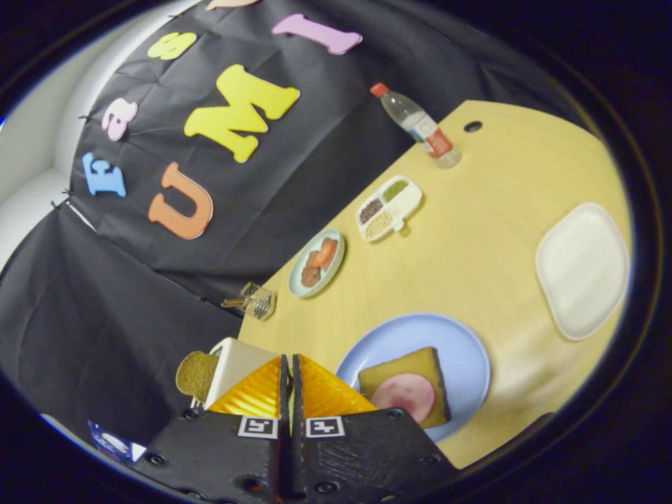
[INFO] the blue plate seen at (460, 350) distance from lens: 19.6 centimeters
[INFO] distance the blue plate seen at (460, 350) to the brown bread slice seen at (195, 374): 35.0 centimeters
[INFO] the spot at (222, 257) ↔ the wooden table seen at (475, 231) distance: 91.8 centimeters
